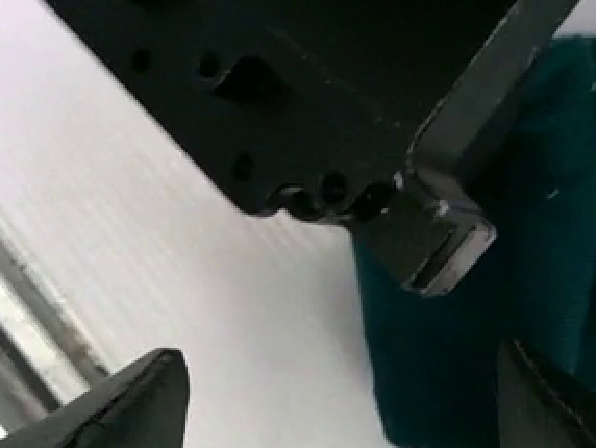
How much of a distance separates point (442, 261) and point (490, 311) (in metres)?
0.098

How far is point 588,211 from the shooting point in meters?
0.163

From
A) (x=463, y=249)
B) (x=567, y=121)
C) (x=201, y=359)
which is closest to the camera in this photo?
(x=463, y=249)

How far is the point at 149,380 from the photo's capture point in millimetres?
125

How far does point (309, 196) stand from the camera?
8.7cm

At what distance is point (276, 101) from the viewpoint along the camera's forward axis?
0.086 metres

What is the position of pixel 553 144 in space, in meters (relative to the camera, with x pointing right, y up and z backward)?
(0.050, 0.016, -0.159)

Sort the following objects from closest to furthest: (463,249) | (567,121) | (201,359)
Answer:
(463,249), (567,121), (201,359)

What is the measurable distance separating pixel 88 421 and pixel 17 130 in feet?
0.423

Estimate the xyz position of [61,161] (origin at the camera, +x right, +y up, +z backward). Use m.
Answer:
(-0.060, 0.016, -0.216)

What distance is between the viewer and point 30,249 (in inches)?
8.69

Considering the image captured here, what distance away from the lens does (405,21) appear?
0.074m

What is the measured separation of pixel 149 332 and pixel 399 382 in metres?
0.069

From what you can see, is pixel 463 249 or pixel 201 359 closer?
pixel 463 249

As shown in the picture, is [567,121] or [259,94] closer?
[259,94]

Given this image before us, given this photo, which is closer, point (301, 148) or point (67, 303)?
point (301, 148)

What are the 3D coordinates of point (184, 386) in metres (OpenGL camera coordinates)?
(-0.020, -0.029, -0.147)

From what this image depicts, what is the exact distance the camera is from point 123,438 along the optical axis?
0.365ft

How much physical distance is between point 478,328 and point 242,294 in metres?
0.063

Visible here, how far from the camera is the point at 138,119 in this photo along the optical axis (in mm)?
208

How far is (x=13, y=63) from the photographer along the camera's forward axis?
0.215 metres

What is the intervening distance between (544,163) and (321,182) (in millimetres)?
93

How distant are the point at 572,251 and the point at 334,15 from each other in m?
0.104
